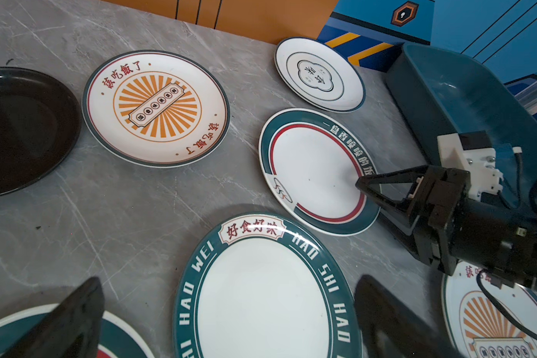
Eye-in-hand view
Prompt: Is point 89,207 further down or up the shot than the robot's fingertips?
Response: Up

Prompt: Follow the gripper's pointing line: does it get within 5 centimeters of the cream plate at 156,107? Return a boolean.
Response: False

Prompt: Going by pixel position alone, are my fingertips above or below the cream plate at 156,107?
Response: Below

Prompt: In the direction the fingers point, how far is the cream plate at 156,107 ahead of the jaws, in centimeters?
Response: ~25.9 centimeters

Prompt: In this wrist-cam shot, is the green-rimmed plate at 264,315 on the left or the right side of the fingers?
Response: Right

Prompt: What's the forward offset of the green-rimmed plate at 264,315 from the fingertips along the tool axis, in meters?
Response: ~0.089 meters

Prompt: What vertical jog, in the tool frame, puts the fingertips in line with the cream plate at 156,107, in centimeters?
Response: Down by 2.6 centimeters

